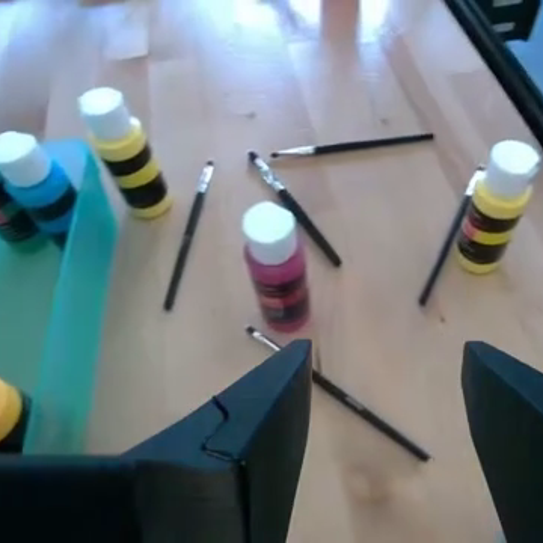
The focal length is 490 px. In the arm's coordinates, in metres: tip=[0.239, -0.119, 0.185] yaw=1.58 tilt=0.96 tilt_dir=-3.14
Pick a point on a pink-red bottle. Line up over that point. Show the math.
Pink-red bottle: pixel (273, 248)
Where the gripper would land: (354, 512)
Offset right in the picture ≈ -0.043 m
Offset up in the picture ≈ 0.107 m
Picture right, in the arm's axes = (cos(yaw), sin(yaw)) = (cos(1.58), sin(1.58)) = (-0.009, 1.000)
Picture up, in the arm's axes = (-sin(yaw), cos(yaw)) = (-1.000, -0.009)
Move = offset right · picture right + offset up · picture up = -0.043 · (-0.009, 1.000) + 0.107 · (-1.000, -0.009) = (-0.107, -0.044) m
Goal = tip + move = (0.239, -0.119) + (-0.107, -0.044) = (0.132, -0.163) m
Distance to move = √((-0.107)² + (-0.044)²) = 0.116 m
Already lined up (within 0.02 m)? 0.116 ≥ 0.02, so no
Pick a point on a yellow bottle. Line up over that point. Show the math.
Yellow bottle: pixel (503, 193)
Where the gripper would land: (354, 512)
Offset right in the picture ≈ 0.086 m
Offset up in the picture ≈ 0.157 m
Picture right, in the arm's axes = (cos(yaw), sin(yaw)) = (cos(1.58), sin(1.58)) = (-0.009, 1.000)
Picture up, in the arm's axes = (-sin(yaw), cos(yaw)) = (-1.000, -0.009)
Move = offset right · picture right + offset up · picture up = 0.086 · (-0.009, 1.000) + 0.157 · (-1.000, -0.009) = (-0.158, 0.085) m
Goal = tip + move = (0.239, -0.119) + (-0.158, 0.085) = (0.081, -0.034) m
Distance to move = √((-0.158)² + 0.085²) = 0.179 m
Already lined up (within 0.02 m)? 0.179 ≥ 0.02, so no
